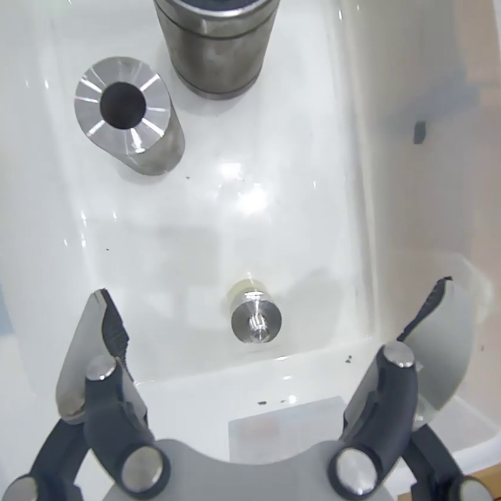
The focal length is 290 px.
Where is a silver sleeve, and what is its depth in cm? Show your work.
Position in the image: (129, 117)
Opposite edges: (89, 139), (170, 98)
Apparent size = √((170 - 89)² + (139 - 98)²) = 91 px
Actual size ≈ 3.6 cm
Distance from the camera = focal length × actual size / apparent size = 290 × 3.6 / 91 = 11.5 cm
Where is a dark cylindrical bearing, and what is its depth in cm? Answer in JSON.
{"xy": [215, 30], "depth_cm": 9.9}
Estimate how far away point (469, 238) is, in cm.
11.0
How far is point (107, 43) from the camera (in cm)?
14.8
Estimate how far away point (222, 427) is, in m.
0.194
